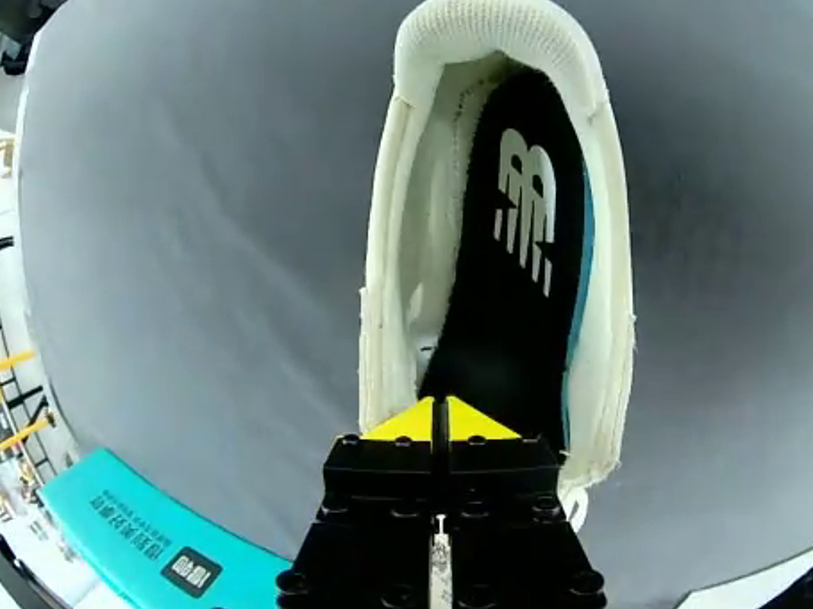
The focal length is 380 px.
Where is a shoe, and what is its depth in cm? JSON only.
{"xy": [499, 250], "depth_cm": 13.9}
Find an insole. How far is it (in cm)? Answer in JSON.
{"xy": [502, 358], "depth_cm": 13.5}
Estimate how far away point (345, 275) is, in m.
0.205
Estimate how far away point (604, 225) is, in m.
0.098
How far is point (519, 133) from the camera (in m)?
0.127
